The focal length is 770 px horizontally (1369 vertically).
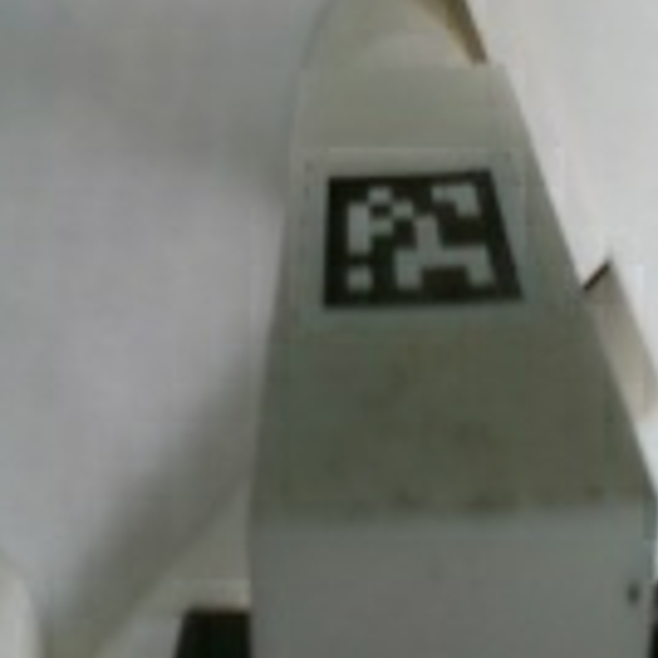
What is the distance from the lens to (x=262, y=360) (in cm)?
16.3

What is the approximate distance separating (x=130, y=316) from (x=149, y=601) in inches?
1.51

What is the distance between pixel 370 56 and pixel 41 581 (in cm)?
10.3

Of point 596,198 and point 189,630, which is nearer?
point 189,630

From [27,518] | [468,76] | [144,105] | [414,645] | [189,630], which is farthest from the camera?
[27,518]

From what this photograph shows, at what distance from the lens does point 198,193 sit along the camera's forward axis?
153 millimetres

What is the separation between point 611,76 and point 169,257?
86 mm

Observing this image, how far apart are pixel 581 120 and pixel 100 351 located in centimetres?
9.8

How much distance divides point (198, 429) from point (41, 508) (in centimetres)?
3.5

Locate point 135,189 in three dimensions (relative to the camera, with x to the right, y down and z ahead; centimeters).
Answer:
(-3.8, -1.5, 15.3)

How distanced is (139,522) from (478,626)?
12.5 cm

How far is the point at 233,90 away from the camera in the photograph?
148mm

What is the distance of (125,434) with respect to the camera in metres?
0.167

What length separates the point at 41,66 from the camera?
14.6 cm

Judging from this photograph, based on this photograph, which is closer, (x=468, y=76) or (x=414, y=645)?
(x=414, y=645)

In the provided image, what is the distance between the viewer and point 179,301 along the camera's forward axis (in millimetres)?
159

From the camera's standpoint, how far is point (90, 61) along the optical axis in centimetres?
14.6

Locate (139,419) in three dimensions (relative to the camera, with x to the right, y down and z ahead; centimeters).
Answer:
(-4.0, 1.1, 16.6)

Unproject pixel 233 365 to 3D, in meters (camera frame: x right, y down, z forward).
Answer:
(-0.020, 0.004, 0.164)

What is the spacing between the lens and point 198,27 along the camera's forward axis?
0.144m

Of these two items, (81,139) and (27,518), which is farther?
(27,518)

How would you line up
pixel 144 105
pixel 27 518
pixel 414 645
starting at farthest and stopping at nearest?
pixel 27 518 → pixel 144 105 → pixel 414 645

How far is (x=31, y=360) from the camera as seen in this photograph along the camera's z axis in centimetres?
16.2
